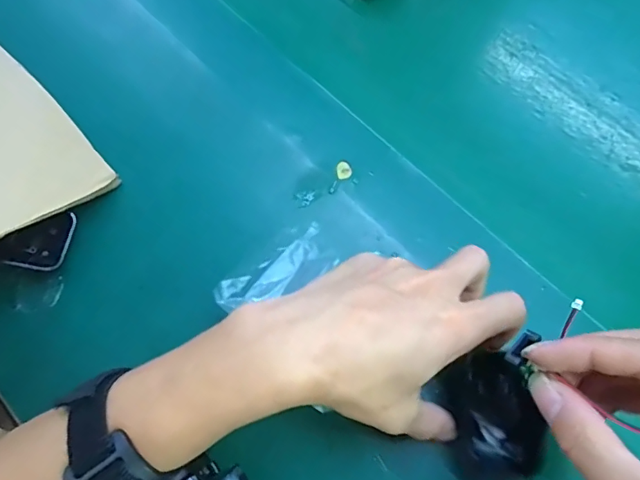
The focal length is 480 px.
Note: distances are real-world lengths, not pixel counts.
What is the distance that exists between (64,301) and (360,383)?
8.38 inches

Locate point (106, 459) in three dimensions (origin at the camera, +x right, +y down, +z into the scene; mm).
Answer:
(-95, 97, 210)

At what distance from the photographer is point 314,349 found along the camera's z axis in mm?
207

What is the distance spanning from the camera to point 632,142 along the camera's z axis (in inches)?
14.10

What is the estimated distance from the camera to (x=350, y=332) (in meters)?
0.213

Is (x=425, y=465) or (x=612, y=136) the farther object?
(x=612, y=136)

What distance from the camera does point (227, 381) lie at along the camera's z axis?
20.5 centimetres

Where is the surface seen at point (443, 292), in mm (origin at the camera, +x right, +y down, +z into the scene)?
(63, 27, 241)

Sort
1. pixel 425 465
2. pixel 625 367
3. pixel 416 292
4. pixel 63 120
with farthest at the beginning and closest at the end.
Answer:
pixel 63 120
pixel 425 465
pixel 416 292
pixel 625 367

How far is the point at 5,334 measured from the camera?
301 mm

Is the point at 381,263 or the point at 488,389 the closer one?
the point at 381,263

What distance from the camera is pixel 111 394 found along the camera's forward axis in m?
0.228

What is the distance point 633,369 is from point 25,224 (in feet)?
1.061

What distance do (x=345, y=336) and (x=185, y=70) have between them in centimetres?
26.2

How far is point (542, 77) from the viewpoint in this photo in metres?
0.379

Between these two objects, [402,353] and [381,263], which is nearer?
[402,353]

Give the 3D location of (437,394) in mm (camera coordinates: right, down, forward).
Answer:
(72, 94, 289)

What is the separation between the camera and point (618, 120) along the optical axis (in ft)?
1.194

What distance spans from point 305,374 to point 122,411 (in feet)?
0.288

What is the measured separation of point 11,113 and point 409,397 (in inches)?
12.77

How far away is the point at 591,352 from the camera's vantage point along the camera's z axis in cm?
19.6

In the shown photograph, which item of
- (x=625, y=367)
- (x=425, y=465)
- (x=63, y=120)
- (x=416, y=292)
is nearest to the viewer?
(x=625, y=367)

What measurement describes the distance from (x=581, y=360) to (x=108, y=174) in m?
0.299
